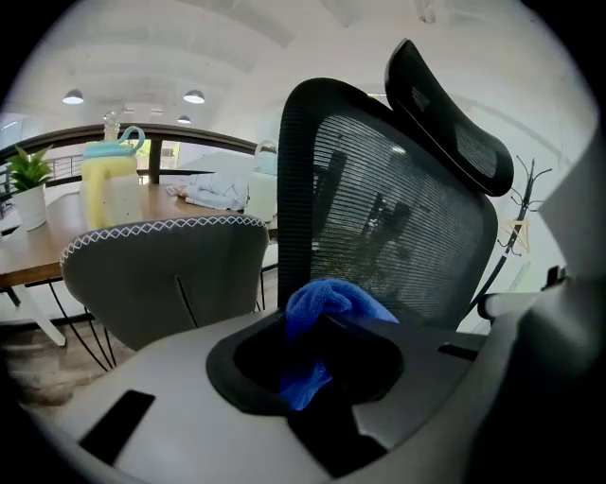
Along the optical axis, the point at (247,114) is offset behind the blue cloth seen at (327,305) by 265.5 cm.
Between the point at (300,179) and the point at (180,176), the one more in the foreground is the point at (300,179).
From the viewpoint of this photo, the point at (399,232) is 16.0 cm away.
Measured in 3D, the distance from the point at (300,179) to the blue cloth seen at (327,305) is 10.4 cm.
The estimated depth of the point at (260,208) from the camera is 37.9 cm.
